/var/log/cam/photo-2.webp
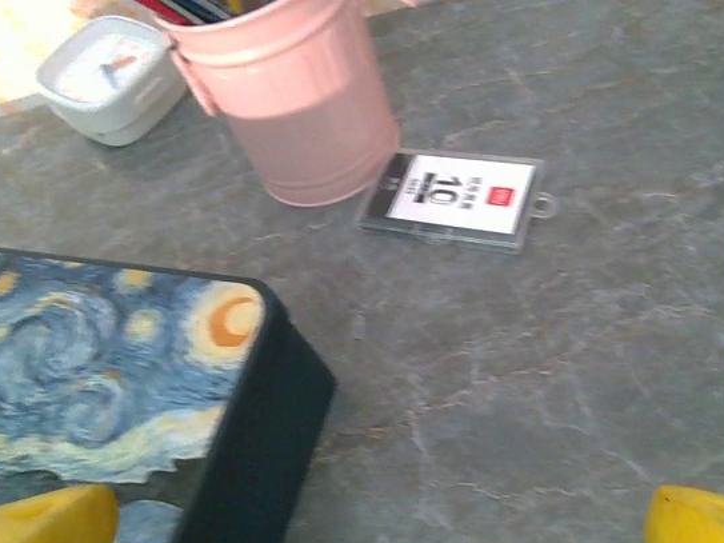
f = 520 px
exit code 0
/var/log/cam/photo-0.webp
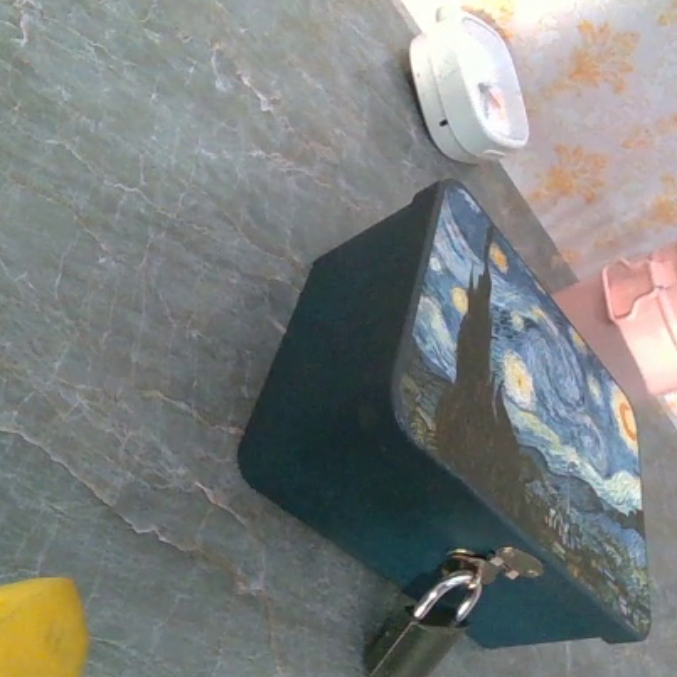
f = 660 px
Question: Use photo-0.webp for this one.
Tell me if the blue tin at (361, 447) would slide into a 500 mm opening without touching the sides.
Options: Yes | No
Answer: Yes

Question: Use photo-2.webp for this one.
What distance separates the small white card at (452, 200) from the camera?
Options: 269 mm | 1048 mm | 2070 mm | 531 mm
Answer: 269 mm

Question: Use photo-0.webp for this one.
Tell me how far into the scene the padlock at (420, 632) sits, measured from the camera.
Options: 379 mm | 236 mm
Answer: 236 mm

